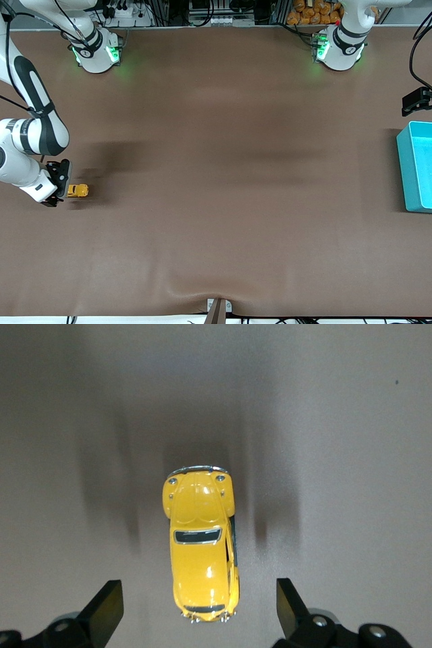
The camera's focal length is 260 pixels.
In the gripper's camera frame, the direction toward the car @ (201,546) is up.
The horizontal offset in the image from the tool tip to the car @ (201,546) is 2 mm right.
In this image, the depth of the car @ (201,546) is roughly 141 mm.
